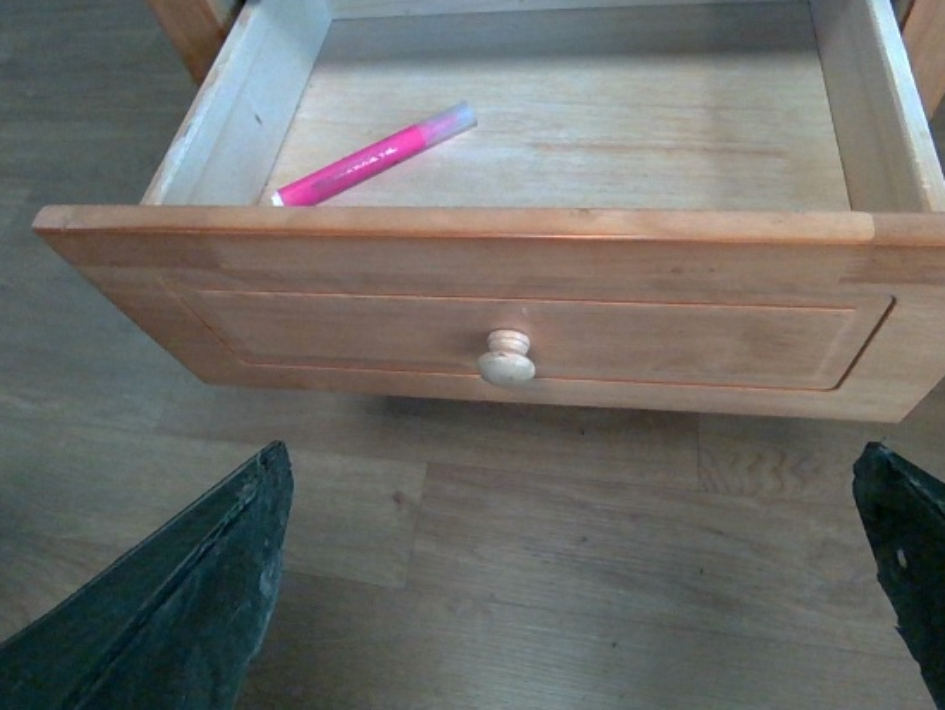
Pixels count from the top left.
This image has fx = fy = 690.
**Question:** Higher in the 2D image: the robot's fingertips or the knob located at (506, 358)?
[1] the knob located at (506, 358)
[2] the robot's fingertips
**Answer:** 1

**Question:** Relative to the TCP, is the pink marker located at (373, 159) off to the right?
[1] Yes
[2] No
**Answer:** 2

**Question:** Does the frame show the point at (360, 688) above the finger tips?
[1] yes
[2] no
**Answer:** 2

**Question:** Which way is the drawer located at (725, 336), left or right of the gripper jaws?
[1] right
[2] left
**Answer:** 1

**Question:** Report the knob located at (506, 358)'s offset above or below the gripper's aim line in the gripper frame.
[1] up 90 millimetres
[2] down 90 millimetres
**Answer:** 2

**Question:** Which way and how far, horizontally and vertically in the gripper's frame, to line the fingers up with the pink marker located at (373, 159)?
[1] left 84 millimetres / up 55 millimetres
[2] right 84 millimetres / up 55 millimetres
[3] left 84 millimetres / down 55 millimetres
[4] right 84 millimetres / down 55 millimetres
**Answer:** 3

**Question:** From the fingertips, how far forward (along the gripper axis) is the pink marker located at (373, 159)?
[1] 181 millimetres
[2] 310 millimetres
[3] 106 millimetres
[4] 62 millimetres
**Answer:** 2

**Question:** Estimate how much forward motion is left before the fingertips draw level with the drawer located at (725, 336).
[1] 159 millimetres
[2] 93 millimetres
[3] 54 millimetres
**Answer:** 1

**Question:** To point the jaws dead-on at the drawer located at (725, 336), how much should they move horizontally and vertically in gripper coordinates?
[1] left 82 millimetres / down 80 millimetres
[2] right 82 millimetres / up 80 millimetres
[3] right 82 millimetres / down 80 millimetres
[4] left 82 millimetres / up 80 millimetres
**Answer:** 3

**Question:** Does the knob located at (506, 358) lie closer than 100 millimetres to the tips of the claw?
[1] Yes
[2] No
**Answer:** 2

